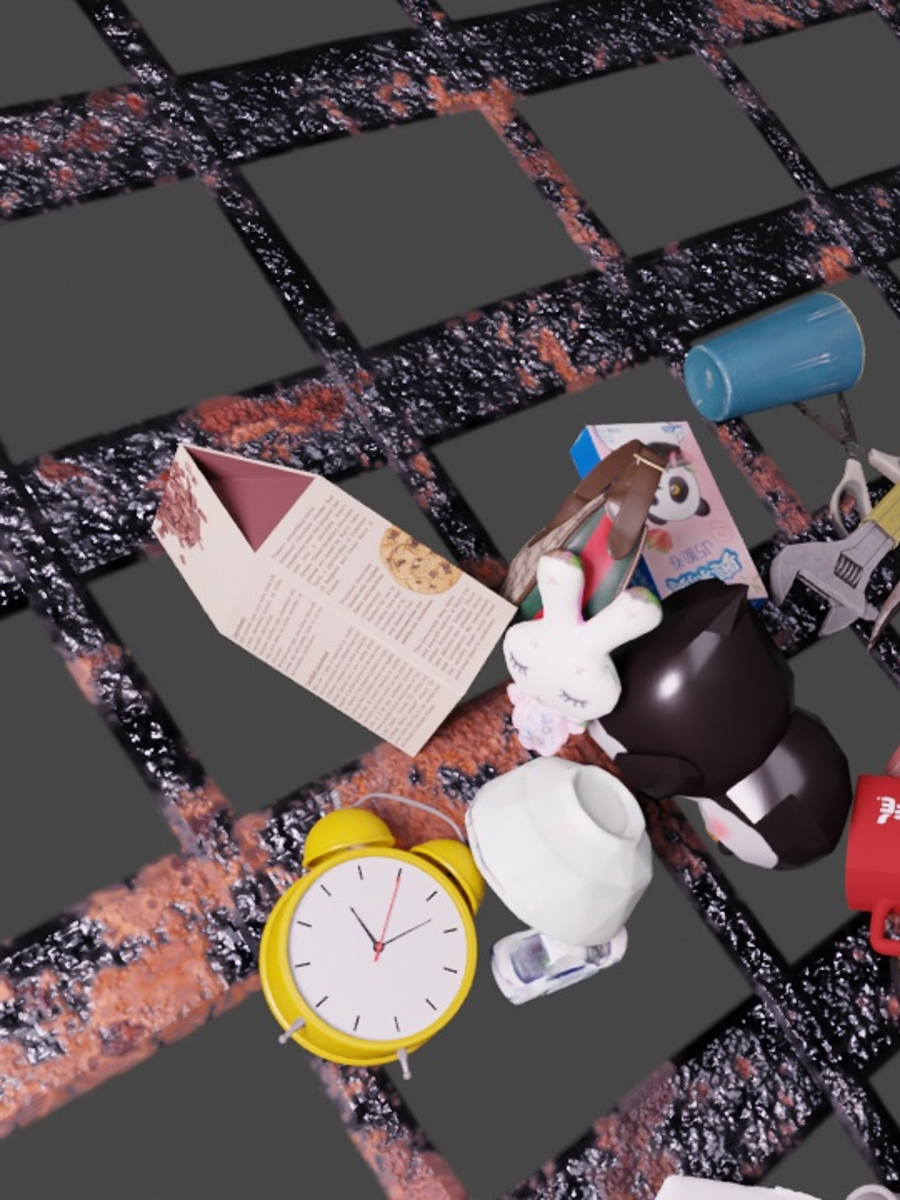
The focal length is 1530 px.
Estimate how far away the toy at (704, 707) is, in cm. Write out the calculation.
Edge pixels: (661, 602), (818, 862)
True size ≈ 18.6 cm
Size in the image = √((818 - 661)² + (862 - 602)²) = 304 px
Depth = focal length × true size / size in the image = 1530 × 18.6 / 304 = 93.6 cm
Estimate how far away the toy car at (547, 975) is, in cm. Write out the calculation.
Edge pixels: (494, 979), (627, 932)
True size ≈ 8.3 cm
Size in the image = √((627 - 494)² + (979 - 932)²) = 141 px
Depth = focal length × true size / size in the image = 1530 × 8.3 / 141 = 90.1 cm
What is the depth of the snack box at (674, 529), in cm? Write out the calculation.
Edge pixels: (668, 422), (753, 601)
True size ≈ 13.8 cm
Size in the image = √((753 - 668)² + (601 - 422)²) = 198 px
Depth = focal length × true size / size in the image = 1530 × 13.8 / 198 = 106.6 cm
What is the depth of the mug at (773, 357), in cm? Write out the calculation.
Edge pixels: (689, 399), (862, 331)
True size ≈ 14.0 cm
Size in the image = √((862 - 689)² + (399 - 331)²) = 186 px
Depth = focal length × true size / size in the image = 1530 × 14.0 / 186 = 115.2 cm
